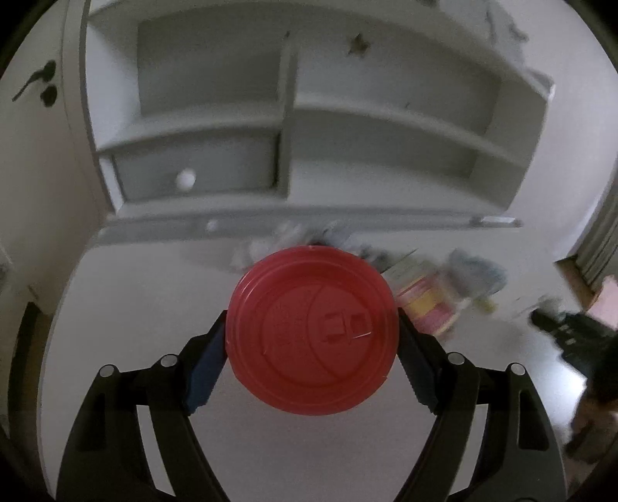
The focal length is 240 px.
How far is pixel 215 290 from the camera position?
0.20 meters

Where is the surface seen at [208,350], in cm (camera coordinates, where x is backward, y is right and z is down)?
(-8.5, -4.1, 4.0)

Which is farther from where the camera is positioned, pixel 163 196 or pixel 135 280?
pixel 163 196

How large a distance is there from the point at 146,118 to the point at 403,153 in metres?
0.49

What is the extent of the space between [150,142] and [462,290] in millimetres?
375

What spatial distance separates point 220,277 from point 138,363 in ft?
0.36

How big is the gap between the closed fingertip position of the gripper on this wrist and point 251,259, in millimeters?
118

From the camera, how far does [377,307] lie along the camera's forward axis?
0.335ft

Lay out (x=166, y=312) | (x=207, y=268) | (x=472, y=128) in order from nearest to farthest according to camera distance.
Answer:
(x=166, y=312) → (x=207, y=268) → (x=472, y=128)

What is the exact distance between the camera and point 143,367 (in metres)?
0.14

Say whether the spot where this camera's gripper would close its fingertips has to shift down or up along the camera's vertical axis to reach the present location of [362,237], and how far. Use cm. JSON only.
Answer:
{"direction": "up", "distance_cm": 5.1}

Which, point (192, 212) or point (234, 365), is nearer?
point (234, 365)

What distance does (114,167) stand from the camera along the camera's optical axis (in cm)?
23.3

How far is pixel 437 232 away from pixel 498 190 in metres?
0.31

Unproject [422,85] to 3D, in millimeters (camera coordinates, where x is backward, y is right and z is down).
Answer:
(-332, 214, -317)

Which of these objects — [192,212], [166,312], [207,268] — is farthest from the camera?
[192,212]

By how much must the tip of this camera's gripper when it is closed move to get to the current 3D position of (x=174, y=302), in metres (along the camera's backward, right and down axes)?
(-0.052, -0.119, 0.010)

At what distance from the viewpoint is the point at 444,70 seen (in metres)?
0.31

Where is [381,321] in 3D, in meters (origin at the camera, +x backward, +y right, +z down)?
(-0.100, 0.032, 0.031)

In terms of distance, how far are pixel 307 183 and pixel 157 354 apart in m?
0.29

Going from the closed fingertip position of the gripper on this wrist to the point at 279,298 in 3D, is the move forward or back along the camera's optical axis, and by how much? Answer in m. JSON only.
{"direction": "back", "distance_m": 0.026}

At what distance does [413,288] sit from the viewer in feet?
0.58

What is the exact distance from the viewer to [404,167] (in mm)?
455

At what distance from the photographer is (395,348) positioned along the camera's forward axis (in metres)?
0.10

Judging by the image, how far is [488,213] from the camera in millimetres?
373

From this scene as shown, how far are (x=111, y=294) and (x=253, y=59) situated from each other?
1.228 ft
